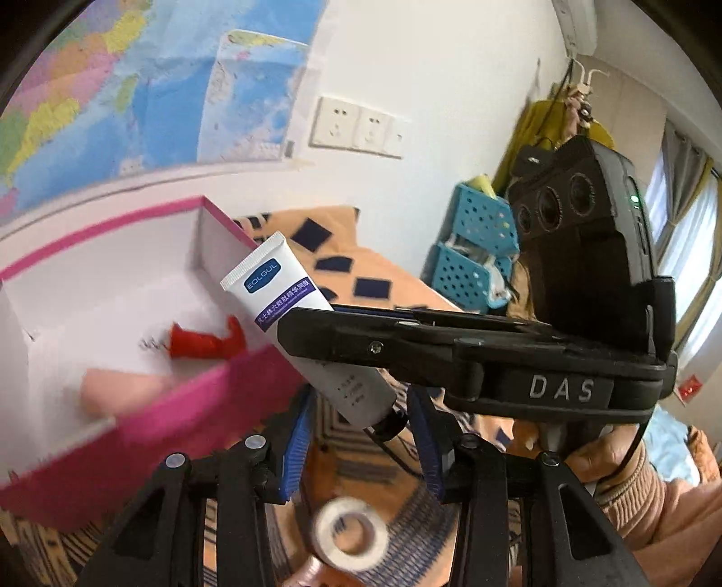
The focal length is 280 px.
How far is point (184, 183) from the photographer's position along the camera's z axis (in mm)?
272

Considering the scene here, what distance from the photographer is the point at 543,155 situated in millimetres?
760

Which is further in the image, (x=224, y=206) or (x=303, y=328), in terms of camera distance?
(x=224, y=206)

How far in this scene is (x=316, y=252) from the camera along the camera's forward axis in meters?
0.471

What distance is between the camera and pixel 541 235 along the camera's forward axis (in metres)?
0.114

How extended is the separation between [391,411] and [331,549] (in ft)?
0.395

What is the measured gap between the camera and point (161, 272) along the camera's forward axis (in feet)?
0.938

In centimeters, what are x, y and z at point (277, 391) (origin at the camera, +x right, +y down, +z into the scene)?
(-6.6, 5.7, 20.4)

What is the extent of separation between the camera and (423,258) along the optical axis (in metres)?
0.919

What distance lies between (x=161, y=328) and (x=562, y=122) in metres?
1.355

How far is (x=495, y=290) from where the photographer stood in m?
0.878

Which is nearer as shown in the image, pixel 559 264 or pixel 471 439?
pixel 471 439

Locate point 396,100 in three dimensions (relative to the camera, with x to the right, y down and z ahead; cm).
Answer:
(6.6, -41.6, 41.0)

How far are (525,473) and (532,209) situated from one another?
12.2cm

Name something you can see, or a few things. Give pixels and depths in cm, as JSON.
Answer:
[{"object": "pink box", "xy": [171, 415], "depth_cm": 11.6}]

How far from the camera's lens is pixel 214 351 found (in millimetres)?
241

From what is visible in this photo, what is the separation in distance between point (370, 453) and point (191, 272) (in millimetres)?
315

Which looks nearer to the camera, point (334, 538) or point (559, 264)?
point (559, 264)
